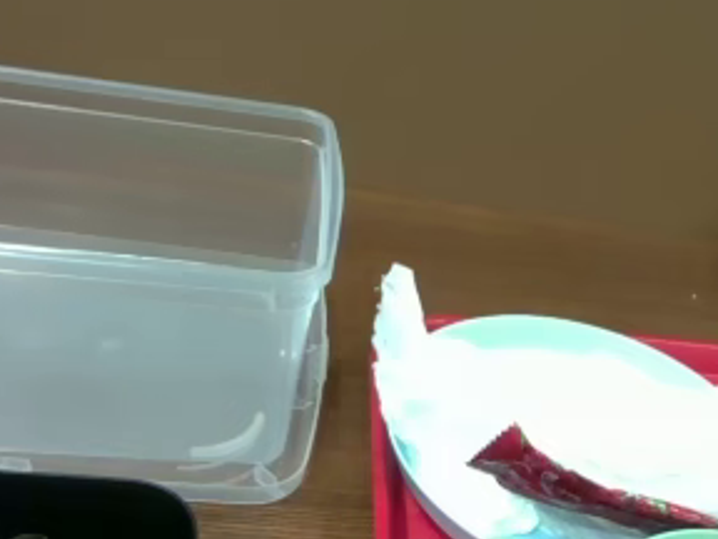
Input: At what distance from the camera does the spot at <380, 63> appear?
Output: 22.7 inches
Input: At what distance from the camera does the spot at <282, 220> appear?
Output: 18.1 inches
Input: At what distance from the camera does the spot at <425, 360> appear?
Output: 14.3 inches
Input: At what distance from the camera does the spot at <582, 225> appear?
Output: 24.4 inches
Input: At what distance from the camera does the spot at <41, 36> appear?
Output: 22.7 inches
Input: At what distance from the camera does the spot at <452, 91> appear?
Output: 23.0 inches
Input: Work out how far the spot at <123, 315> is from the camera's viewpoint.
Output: 11.4 inches
